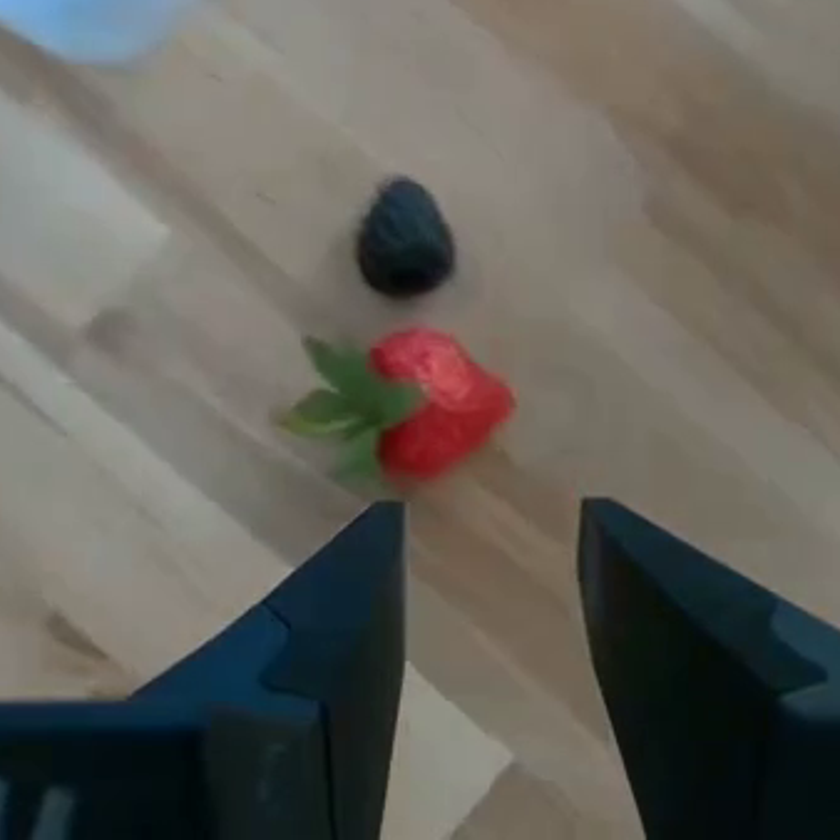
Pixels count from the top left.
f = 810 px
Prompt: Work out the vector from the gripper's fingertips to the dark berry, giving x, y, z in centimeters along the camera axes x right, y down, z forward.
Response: [-1.5, -5.2, 6.9]

